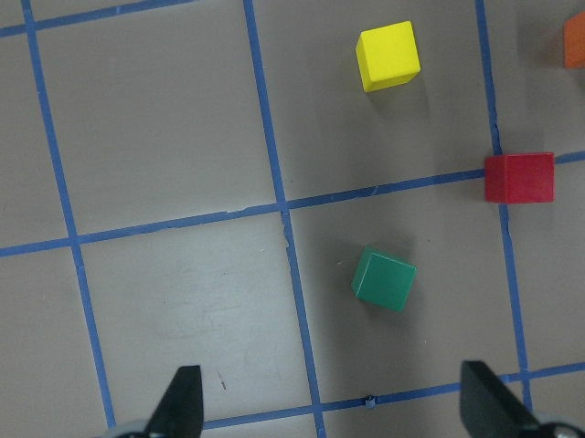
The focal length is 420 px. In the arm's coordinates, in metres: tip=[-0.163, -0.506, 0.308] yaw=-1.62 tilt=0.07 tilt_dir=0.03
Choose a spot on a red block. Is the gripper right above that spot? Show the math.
Red block: pixel (518, 178)
Going straight down, the gripper lands at: (310, 259)
Error right in the image ≈ 0.207 m
Error up in the image ≈ 0.084 m
Image right, in the arm's axes = (cos(yaw), sin(yaw)) = (cos(-1.62), sin(-1.62)) = (-0.049, -0.999)
Image up, in the arm's axes = (-sin(yaw), cos(yaw)) = (0.999, -0.049)
Move = error right × image right + error up × image up = 0.207 × (-0.049, -0.999) + 0.084 × (0.999, -0.049) = (0.074, -0.211) m
Goal = tip + move = (-0.163, -0.506) + (0.074, -0.211) = (-0.089, -0.717) m
Distance to move = √(0.074² + (-0.211)²) = 0.224 m
Lined up (within 0.02 m)? 0.224 ≥ 0.02, so no
